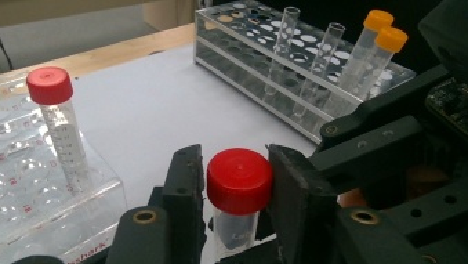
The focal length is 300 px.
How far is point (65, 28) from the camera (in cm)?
204.6
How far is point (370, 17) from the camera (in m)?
0.255
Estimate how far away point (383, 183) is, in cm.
12.7
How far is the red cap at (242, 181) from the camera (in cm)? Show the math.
Actual size ≈ 2.0 cm
Edge pixels: (207, 181), (271, 181)
Size in the image = 271 − 207 = 64 px
Depth = focal length × actual size ÷ size in the image = 300 × 2.0 ÷ 64 = 9.4 cm
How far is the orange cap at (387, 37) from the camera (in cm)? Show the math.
Actual size ≈ 2.1 cm
Edge pixels: (378, 32), (403, 45)
Size in the image = √((403 − 378)² + (45 − 32)²) = 28 px
Depth = focal length × actual size ÷ size in the image = 300 × 2.1 ÷ 28 = 22.5 cm
